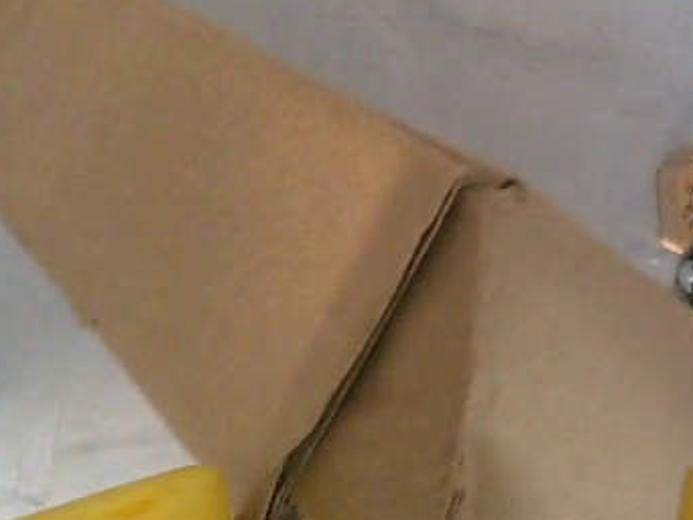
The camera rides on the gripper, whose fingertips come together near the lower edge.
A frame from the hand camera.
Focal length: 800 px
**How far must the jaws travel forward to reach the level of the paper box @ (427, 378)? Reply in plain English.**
0.4in along the approach axis.

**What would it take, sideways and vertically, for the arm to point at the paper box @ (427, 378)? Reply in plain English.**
Adjust 0.1in left and 0.5in up.

